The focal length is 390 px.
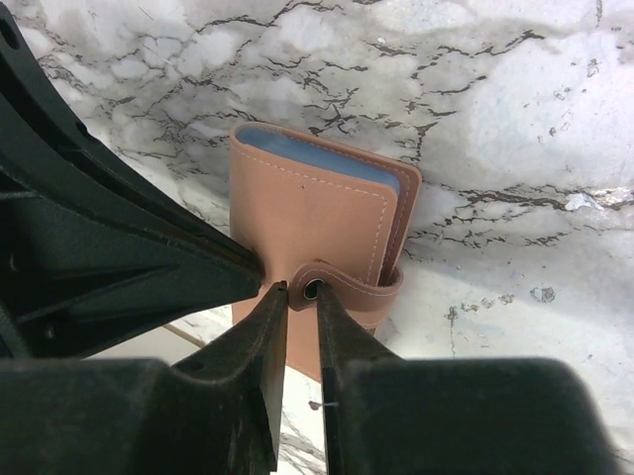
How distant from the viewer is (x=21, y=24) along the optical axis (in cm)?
19.9

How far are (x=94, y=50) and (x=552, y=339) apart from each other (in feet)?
0.79

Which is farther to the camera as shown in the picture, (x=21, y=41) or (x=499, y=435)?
(x=21, y=41)

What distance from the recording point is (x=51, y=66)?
0.20m

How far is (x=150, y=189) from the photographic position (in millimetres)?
137

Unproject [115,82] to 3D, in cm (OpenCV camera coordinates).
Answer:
(-10.0, -7.7, 18.8)

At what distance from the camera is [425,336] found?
17.4 cm

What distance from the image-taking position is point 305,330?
0.16 metres

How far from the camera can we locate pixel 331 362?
0.249ft

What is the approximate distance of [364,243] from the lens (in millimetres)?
134

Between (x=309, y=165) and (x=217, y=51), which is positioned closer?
(x=309, y=165)

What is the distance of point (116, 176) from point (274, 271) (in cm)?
6.7

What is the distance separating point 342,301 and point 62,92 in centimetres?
19.2

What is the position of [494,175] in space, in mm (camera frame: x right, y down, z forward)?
(58, -22, 128)

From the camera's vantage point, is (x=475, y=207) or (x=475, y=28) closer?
(x=475, y=28)

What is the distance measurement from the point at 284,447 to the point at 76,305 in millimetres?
213

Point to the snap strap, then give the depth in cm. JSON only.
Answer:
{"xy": [356, 287], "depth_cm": 14.2}

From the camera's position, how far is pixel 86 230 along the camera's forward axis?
11.5cm
